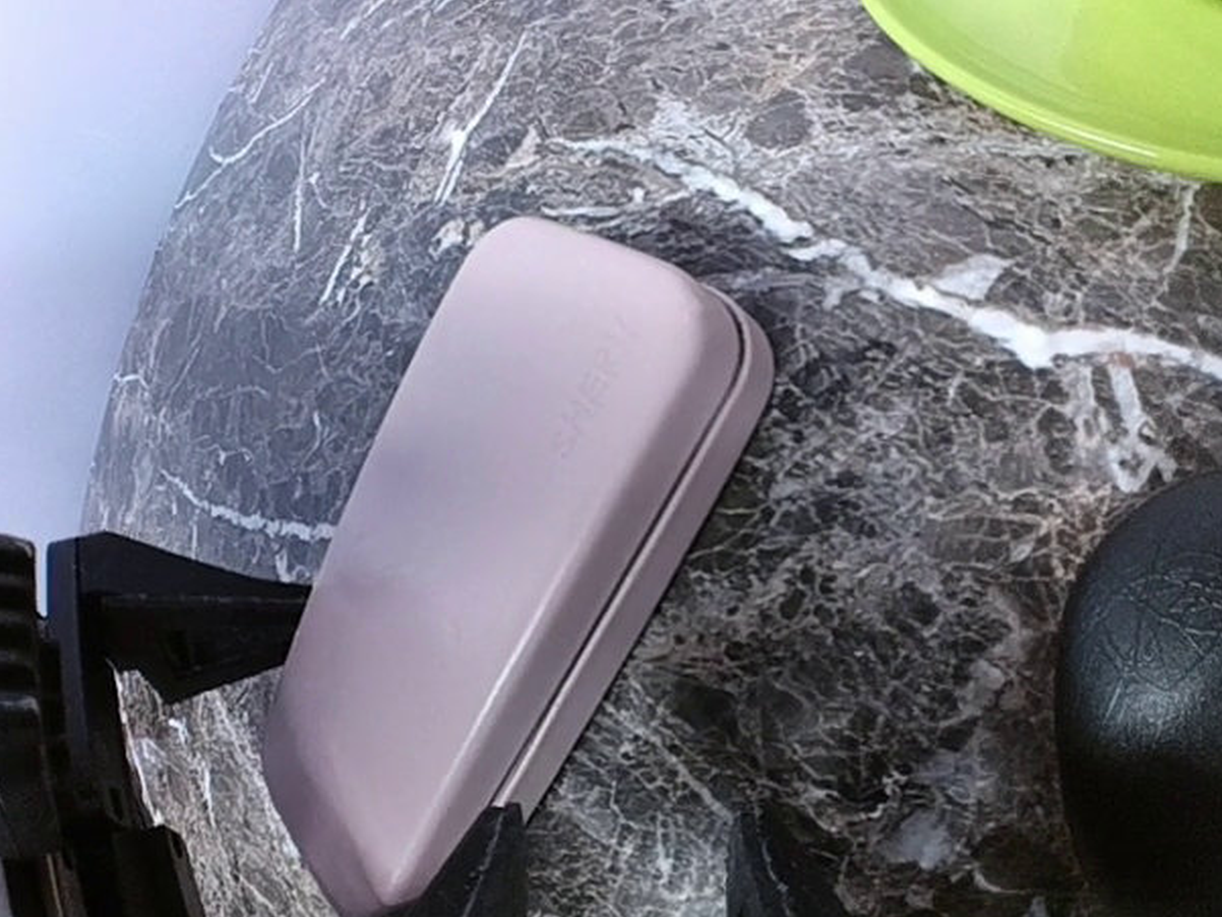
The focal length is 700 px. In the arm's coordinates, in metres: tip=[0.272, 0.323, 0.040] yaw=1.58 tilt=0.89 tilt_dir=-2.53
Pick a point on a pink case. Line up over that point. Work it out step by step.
Pink case: pixel (582, 399)
Going straight down, the gripper lands at: (725, 800)
Error right in the image ≈ -0.008 m
Error up in the image ≈ 0.069 m
Image right, in the arm's axes = (cos(yaw), sin(yaw)) = (cos(1.58), sin(1.58)) = (-0.009, 1.000)
Image up, in the arm's axes = (-sin(yaw), cos(yaw)) = (-1.000, -0.009)
Move = error right * image right + error up * image up = -0.008 * (-0.009, 1.000) + 0.069 * (-1.000, -0.009) = (-0.069, -0.009) m
Target = tip + move = (0.272, 0.323) + (-0.069, -0.009) = (0.203, 0.314) m
Length of the move = sqrt((-0.069)^2 + (-0.009)^2) = 0.070 m
Already lined up (within 0.02 m)? 0.070 >= 0.02, so no
